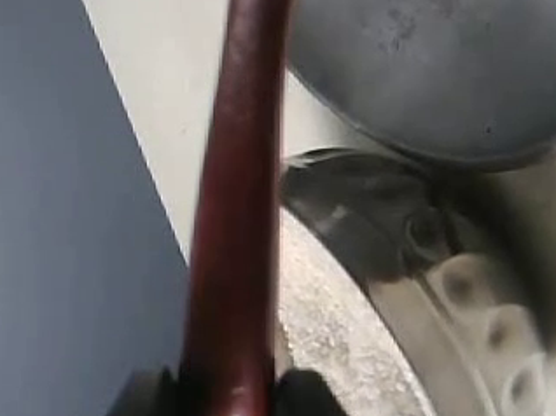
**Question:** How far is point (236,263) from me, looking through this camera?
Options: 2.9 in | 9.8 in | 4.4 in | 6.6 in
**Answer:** 4.4 in

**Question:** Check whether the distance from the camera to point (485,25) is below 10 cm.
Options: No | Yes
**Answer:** No

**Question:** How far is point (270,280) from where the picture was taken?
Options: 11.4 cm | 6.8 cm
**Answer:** 11.4 cm

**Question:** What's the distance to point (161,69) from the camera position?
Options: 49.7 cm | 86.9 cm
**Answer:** 49.7 cm

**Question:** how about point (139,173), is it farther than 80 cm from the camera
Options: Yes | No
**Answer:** Yes

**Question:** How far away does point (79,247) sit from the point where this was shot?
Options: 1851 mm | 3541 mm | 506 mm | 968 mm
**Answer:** 968 mm

